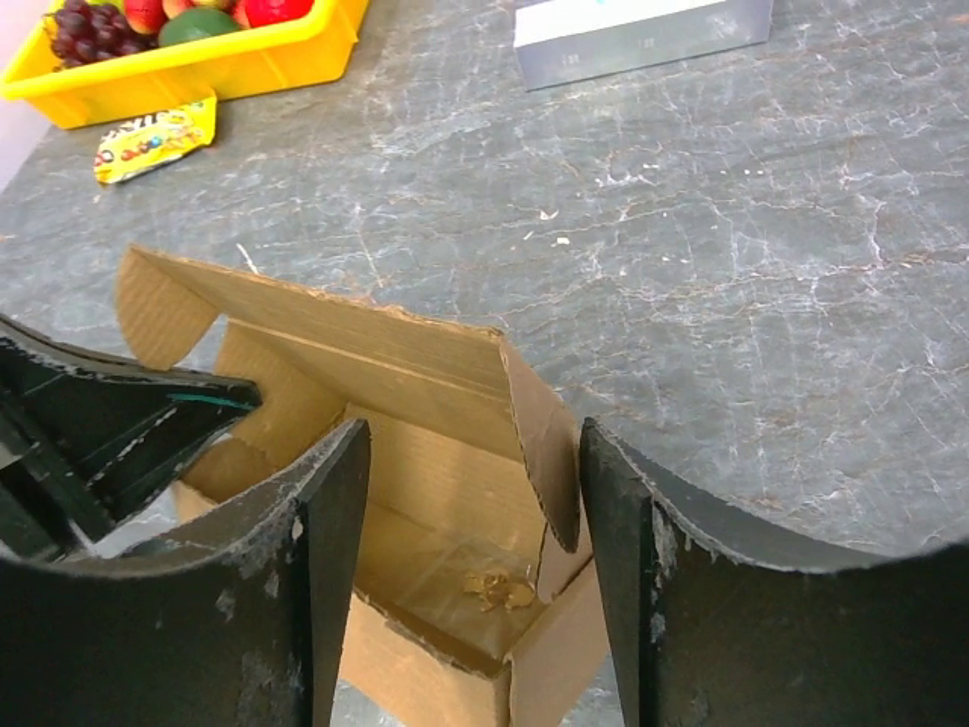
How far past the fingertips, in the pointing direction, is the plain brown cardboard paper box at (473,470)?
2.2 inches
